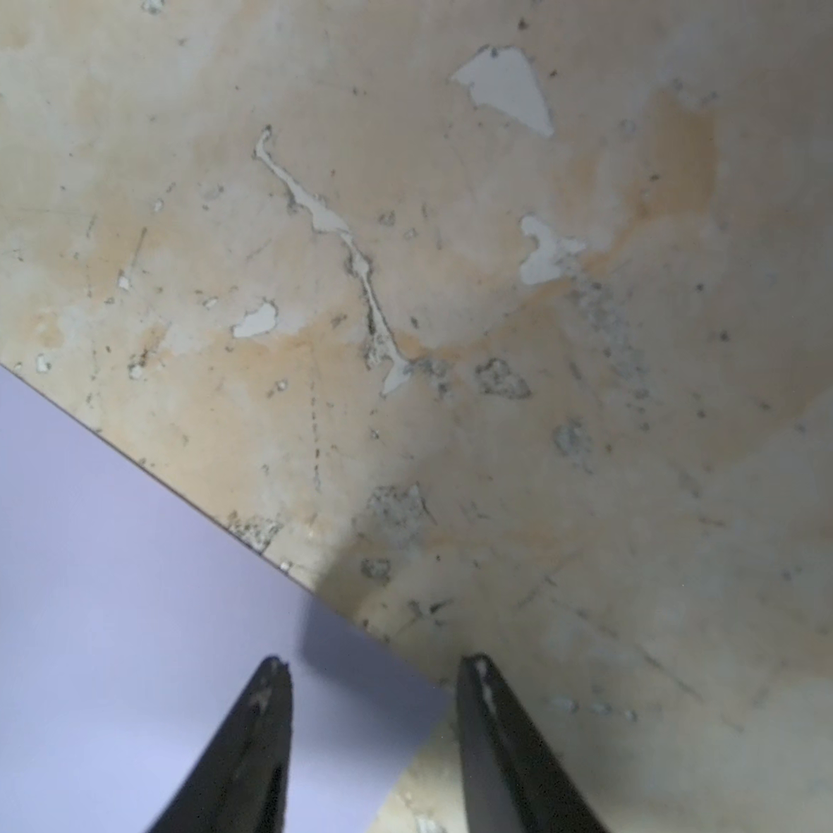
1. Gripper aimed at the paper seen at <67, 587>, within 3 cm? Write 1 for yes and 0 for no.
0
